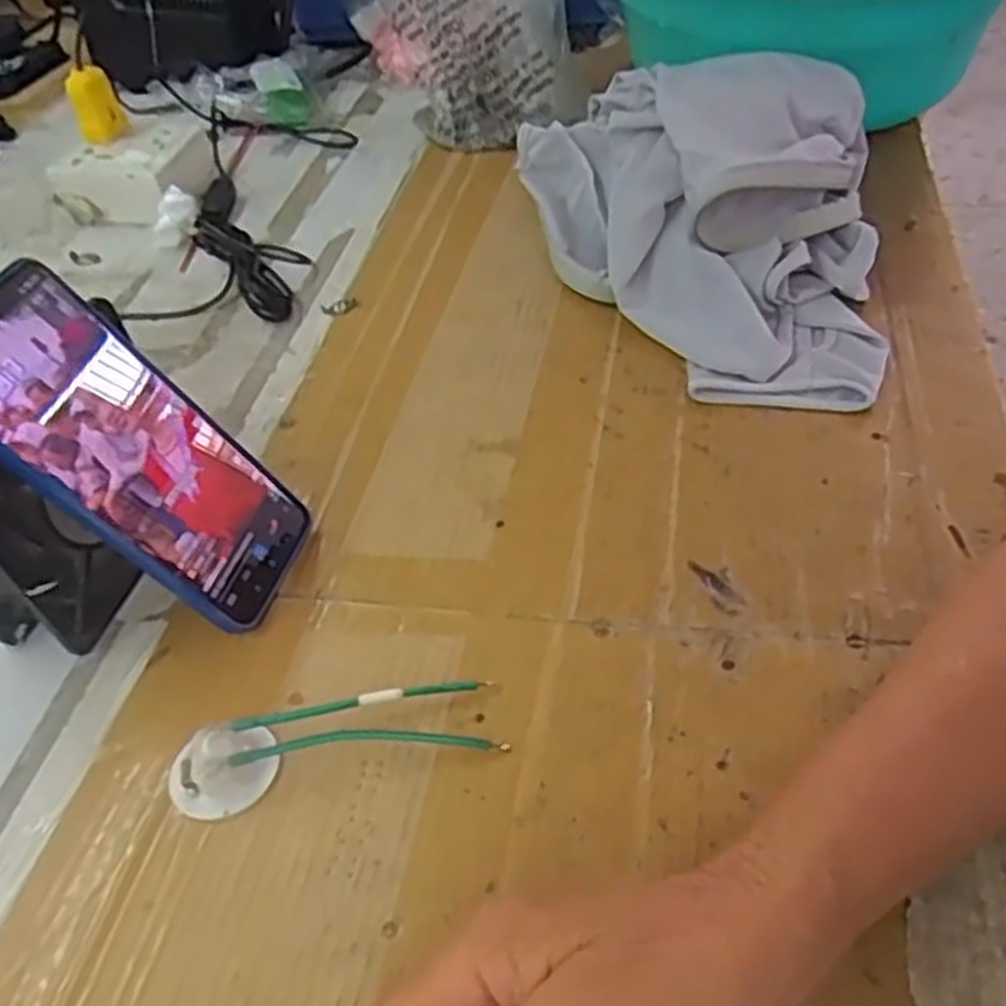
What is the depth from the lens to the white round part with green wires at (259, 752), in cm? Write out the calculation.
Edge pixels: (171, 765), (483, 687)
Real size across the view ~ 13.1 cm
Apparent size = sqrt((483 - 171)**2 + (765 - 687)**2) = 322 px
Focal length ~ 870 px
Distance = focal length * real size / apparent size = 870 * 13.1 / 322 = 35.4 cm
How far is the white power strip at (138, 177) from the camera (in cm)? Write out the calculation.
Edge pixels: (55, 199), (204, 131)
Real size across the view ~ 12.6 cm
Apparent size = sqrt((204 - 55)**2 + (199 - 131)**2) = 164 px
Distance = focal length * real size / apparent size = 870 * 12.6 / 164 = 66.8 cm
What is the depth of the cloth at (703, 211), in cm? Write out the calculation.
Edge pixels: (515, 162), (867, 162)
Real size across the view ~ 23.0 cm
Apparent size = 867 - 515 = 352 px
Distance = focal length * real size / apparent size = 870 * 23.0 / 352 = 56.8 cm
